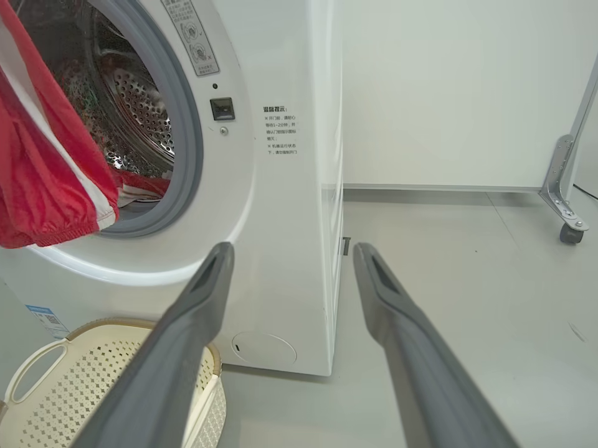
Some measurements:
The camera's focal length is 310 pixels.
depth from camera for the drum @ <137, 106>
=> It's about 0.692 m away.
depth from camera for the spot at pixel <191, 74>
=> It's about 0.291 m away.
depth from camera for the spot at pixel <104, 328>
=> It's about 0.478 m away.
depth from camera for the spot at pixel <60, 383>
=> It's about 0.432 m away.
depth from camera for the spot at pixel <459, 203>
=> It's about 0.980 m away.
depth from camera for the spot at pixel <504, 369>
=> It's about 0.516 m away.
